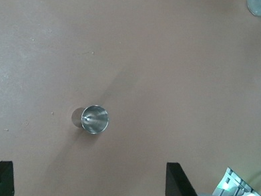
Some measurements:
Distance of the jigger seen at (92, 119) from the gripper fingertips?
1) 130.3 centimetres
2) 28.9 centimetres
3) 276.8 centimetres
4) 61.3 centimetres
2) 28.9 centimetres
